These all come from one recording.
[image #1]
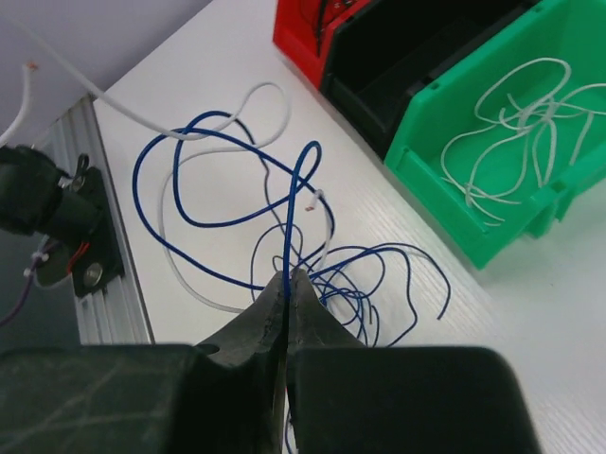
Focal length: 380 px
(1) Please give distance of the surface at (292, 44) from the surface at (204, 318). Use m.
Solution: around 0.313 m
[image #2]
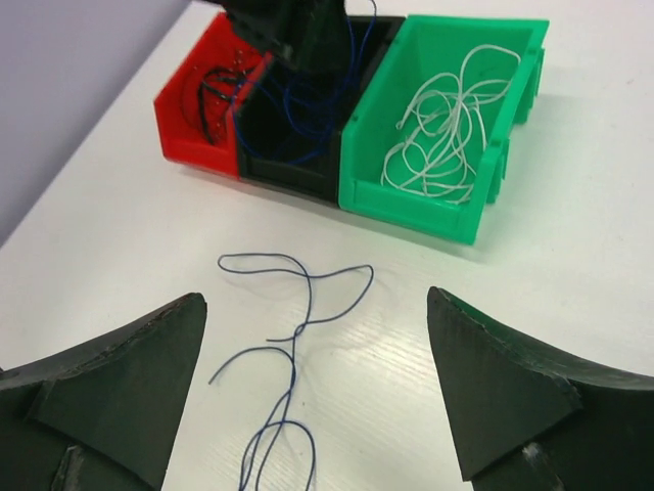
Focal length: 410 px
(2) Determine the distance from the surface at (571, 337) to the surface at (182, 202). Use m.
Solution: around 0.403 m
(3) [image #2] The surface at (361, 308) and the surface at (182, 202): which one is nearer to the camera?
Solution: the surface at (361, 308)
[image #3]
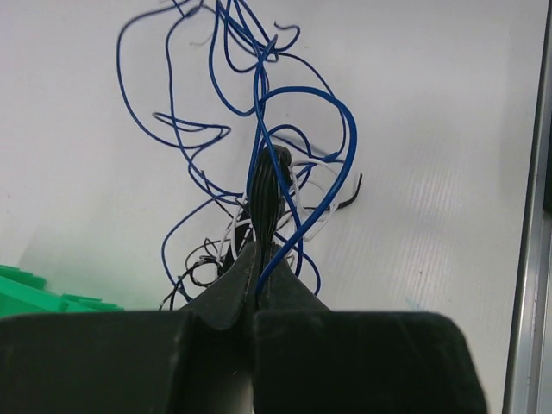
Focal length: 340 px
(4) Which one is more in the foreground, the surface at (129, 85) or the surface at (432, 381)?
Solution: the surface at (432, 381)
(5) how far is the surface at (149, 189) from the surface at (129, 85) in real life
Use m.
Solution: around 0.136 m
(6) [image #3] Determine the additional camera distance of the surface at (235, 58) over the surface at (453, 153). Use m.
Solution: around 0.060 m
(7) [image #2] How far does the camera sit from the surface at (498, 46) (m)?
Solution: around 0.332 m
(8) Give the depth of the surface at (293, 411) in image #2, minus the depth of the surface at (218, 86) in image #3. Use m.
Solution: -0.055 m
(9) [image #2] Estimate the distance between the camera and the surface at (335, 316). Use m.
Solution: around 0.342 m
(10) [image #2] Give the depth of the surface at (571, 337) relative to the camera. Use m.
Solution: around 0.280 m
